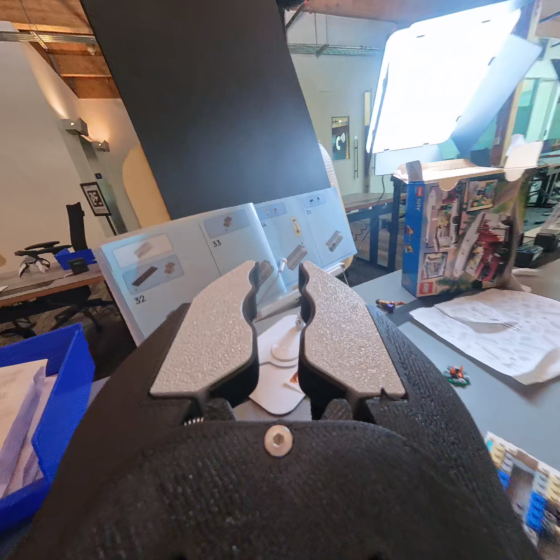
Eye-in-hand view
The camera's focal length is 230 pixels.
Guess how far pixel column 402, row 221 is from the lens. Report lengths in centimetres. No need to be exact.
250 centimetres.
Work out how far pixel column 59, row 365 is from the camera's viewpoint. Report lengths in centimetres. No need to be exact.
46 centimetres.
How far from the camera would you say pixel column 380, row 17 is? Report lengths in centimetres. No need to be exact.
384 centimetres.
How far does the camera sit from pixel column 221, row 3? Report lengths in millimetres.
310 millimetres.
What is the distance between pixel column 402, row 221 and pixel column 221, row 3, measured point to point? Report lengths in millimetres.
2606 millimetres.
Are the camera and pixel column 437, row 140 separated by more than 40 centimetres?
Yes.
